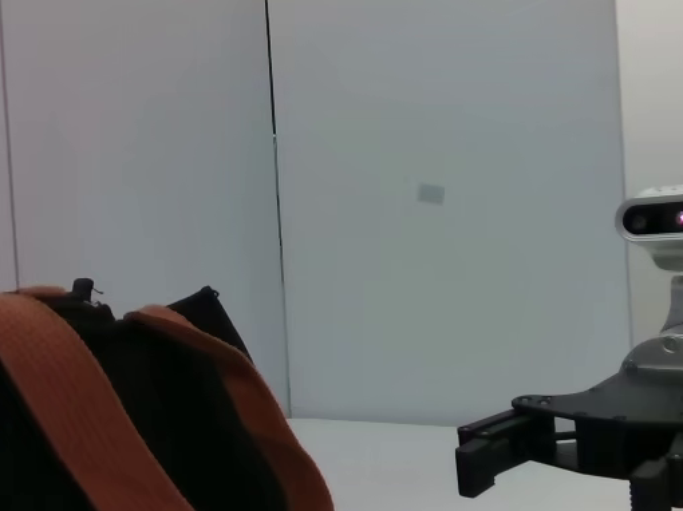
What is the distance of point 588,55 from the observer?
0.840 m

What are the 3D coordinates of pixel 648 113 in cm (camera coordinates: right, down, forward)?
(78.1, -36.3, 210.8)

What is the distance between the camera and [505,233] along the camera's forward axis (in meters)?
0.875

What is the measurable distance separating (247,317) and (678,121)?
1574 millimetres

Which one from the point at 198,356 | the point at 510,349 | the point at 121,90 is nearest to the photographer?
the point at 198,356

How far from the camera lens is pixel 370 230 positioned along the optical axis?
932mm

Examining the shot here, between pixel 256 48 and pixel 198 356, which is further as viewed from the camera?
pixel 256 48

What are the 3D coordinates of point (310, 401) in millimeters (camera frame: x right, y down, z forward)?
(-37, 175, 969)

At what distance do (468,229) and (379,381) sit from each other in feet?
0.664

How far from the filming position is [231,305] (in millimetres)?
884

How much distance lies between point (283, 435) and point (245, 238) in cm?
57.8

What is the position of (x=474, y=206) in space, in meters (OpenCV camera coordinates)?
(0.144, -0.053, 0.887)

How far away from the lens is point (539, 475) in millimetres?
699

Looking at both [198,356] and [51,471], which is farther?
[198,356]

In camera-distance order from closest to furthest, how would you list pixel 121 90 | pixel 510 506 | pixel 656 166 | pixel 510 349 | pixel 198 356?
1. pixel 198 356
2. pixel 510 506
3. pixel 121 90
4. pixel 510 349
5. pixel 656 166

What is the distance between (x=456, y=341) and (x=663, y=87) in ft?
4.835

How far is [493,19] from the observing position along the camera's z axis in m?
0.874

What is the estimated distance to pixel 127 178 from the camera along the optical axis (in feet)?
2.460

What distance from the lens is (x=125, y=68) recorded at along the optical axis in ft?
2.475

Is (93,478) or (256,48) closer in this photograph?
(93,478)

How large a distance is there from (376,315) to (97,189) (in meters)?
0.358

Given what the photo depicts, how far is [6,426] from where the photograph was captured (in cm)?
24.8

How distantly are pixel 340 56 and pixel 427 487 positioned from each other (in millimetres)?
500
